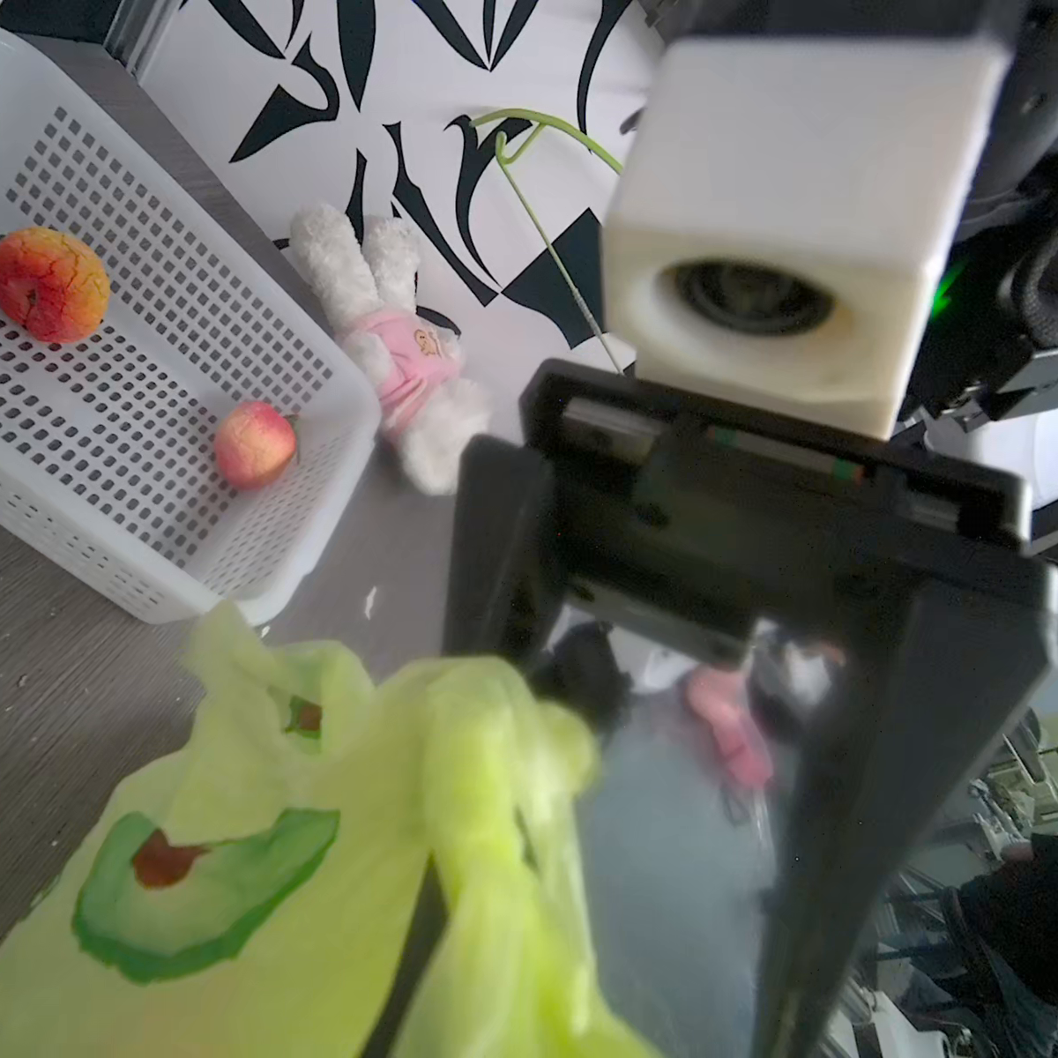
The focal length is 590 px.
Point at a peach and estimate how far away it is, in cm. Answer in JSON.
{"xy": [45, 270], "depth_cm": 38.1}
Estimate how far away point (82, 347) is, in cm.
44.0
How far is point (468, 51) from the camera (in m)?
0.617
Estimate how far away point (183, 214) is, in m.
0.446
